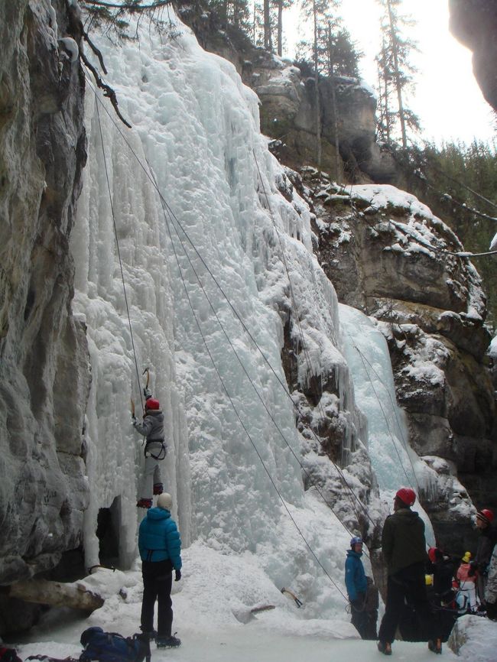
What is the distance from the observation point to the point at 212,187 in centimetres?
1109

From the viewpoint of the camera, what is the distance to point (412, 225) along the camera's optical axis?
2092 cm

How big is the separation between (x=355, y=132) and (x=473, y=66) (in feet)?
68.2

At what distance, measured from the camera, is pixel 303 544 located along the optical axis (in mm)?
9406

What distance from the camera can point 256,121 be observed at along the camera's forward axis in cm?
1417

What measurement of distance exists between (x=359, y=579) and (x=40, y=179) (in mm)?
4990

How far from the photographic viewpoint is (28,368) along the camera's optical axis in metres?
5.14

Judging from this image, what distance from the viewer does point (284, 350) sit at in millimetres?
11930

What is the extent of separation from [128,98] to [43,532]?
7.58m

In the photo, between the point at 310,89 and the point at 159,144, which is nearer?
the point at 159,144

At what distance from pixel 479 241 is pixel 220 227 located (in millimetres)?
16666

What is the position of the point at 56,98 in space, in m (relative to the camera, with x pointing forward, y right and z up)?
(5.01, -1.40, 1.70)

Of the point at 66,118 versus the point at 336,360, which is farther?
the point at 336,360

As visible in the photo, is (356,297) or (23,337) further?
(356,297)

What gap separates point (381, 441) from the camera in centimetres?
1655

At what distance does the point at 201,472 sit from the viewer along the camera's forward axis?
28.8ft

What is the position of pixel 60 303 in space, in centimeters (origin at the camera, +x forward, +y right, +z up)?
(564, -154, 22)

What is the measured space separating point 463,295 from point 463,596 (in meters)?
14.5

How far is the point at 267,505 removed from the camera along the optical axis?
9.43m

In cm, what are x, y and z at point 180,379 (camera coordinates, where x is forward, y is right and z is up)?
(915, -91, -65)

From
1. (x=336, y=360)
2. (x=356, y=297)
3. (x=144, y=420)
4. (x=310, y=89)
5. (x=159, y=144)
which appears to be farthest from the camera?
(x=310, y=89)

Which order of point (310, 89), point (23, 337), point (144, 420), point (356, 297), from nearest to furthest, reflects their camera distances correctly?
point (23, 337) < point (144, 420) < point (356, 297) < point (310, 89)

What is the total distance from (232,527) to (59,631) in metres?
3.46
